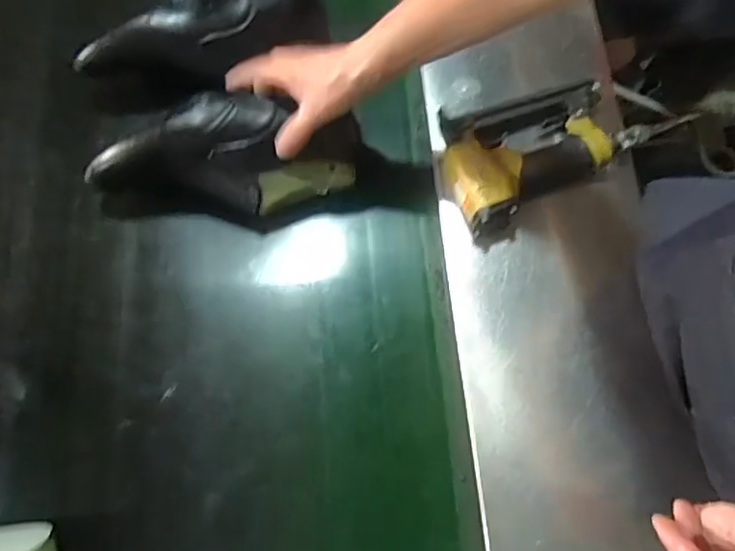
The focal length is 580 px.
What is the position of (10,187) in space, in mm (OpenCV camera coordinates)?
(-414, -102, 666)

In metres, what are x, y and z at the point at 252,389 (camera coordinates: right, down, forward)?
(-0.117, 0.116, 0.591)

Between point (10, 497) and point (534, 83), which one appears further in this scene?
point (534, 83)

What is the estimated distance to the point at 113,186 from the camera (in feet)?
2.038

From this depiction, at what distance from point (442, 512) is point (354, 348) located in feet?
0.600

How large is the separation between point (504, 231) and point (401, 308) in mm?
137

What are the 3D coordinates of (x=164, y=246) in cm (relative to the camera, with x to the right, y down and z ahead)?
(-22.4, -3.2, 63.5)

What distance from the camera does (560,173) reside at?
2.070ft

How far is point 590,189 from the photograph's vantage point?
651 mm

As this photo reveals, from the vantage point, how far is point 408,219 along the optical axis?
0.661 metres

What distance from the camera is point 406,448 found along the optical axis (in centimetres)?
57.7

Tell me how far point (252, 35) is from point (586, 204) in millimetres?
421

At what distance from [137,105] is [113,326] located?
26.3cm

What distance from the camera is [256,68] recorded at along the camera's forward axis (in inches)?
22.84

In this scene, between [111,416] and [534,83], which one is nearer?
[111,416]

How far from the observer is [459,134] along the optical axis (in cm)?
62.8

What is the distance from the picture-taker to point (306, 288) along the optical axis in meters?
0.636

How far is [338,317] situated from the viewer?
62.8cm

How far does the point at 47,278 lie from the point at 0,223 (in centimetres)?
9.7

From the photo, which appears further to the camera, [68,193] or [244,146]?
[68,193]

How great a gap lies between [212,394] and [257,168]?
23.6 cm
